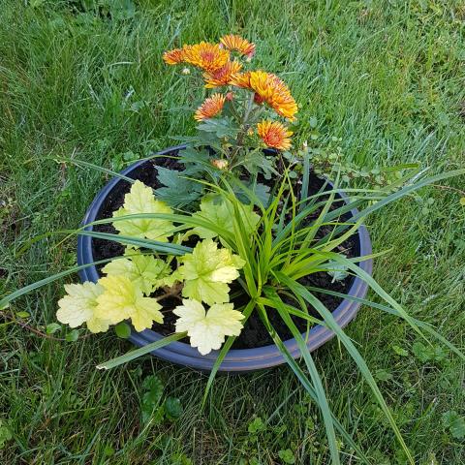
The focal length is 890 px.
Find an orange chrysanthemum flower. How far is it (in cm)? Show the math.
Pixel: (267, 91)
Endpoints: (238, 73), (296, 110)
Span in pixels = sqrt((296 - 238)^2 + (110 - 73)^2) = 69 px
True span ≈ 7.8 cm
Depth = focal length * true span / span in pixels = 890 * 7.8 / 69 = 100.6 cm
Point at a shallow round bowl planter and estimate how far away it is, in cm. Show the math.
Pixel: (234, 355)
Endpoints: (77, 256), (330, 337)
Span in pixels = sqrt((330 - 77)^2 + (337 - 256)^2) = 266 px
True span ≈ 31.1 cm
Depth = focal length * true span / span in pixels = 890 * 31.1 / 266 = 104.1 cm
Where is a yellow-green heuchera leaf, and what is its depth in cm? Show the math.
Pixel: (207, 324)
Endpoints: (176, 320), (241, 327)
Span in pixels = sqrt((241 - 176)^2 + (327 - 320)^2) = 65 px
True span ≈ 7.4 cm
Depth = focal length * true span / span in pixels = 890 * 7.4 / 65 = 101.3 cm
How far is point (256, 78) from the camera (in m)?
0.994
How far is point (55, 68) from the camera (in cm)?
144.8
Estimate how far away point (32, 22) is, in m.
1.522
